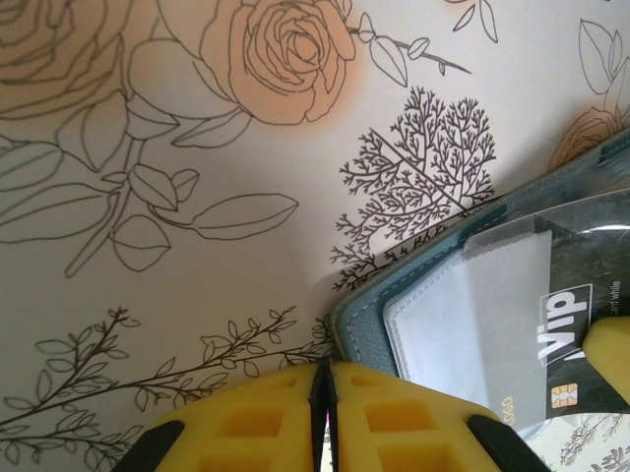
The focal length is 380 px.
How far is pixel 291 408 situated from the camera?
0.220ft

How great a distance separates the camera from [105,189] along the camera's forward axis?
0.060 meters

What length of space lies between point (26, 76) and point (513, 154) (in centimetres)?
10.6

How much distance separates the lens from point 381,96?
79mm

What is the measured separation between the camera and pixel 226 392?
0.248 ft

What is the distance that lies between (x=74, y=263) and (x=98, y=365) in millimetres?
20

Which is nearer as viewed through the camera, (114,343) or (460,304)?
(114,343)

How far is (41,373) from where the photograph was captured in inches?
2.49

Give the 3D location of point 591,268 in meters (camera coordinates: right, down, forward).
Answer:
(0.075, 0.009, 0.104)

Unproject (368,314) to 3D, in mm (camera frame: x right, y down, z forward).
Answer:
(11, 18, 87)

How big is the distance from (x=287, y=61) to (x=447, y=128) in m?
0.042

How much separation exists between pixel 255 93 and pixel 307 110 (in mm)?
10

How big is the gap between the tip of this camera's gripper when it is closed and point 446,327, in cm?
3.3

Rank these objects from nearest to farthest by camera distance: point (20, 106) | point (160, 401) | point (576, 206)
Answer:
point (20, 106) < point (160, 401) < point (576, 206)

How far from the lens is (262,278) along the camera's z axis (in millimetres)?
78

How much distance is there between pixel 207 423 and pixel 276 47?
64mm

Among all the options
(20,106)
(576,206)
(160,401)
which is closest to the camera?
(20,106)

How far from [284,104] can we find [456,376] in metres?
0.085

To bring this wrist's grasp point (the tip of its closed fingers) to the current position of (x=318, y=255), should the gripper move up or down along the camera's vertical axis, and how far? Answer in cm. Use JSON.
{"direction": "up", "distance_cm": 3.0}

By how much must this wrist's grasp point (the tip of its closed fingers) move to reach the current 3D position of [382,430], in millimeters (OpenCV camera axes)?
(10, 1, -24)

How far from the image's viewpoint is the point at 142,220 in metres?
0.064

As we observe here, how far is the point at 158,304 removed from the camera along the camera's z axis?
0.069 metres

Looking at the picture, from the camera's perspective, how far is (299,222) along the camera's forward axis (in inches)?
3.07

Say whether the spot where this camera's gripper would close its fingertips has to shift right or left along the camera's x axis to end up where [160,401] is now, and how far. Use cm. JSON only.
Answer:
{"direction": "left", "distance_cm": 3.3}

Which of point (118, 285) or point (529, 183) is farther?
point (529, 183)

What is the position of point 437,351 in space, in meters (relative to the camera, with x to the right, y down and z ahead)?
(0.031, 0.030, 0.099)

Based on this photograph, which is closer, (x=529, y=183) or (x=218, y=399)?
(x=218, y=399)
